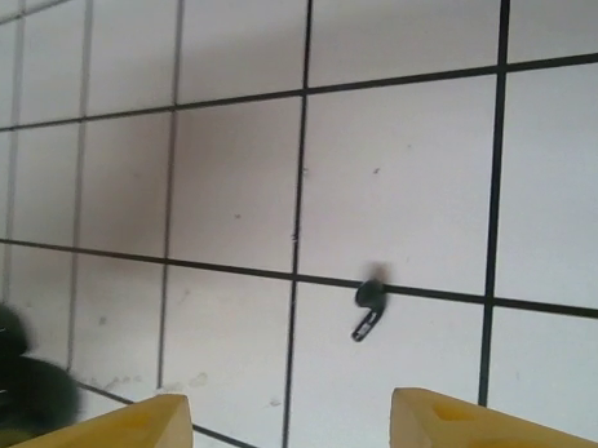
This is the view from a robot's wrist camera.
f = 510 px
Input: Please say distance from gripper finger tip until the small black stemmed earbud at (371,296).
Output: I'd put it at 6.2 inches.
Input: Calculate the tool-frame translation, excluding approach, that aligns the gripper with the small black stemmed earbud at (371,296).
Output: Move the gripper 1.7 inches to the right and 2.6 inches down.
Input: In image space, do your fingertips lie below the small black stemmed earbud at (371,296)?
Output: Yes.
